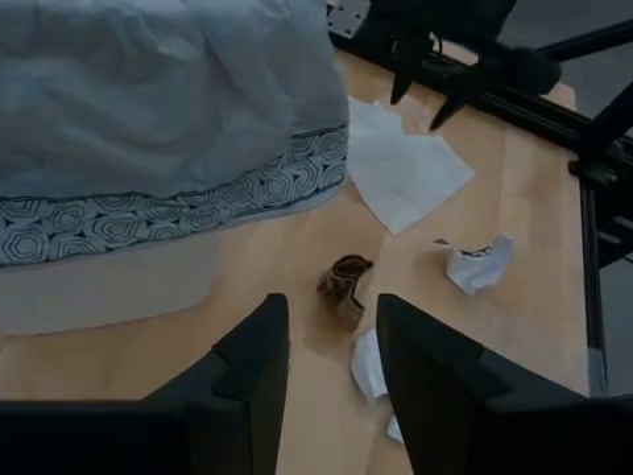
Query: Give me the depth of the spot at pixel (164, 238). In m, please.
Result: 0.204m
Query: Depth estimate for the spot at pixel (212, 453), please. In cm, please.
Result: 4.2cm
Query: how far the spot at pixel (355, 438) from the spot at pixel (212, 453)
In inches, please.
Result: 13.8in
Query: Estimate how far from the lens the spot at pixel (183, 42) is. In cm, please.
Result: 13.6cm
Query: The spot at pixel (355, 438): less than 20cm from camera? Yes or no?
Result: no
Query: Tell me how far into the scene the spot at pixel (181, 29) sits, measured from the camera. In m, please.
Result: 0.134m
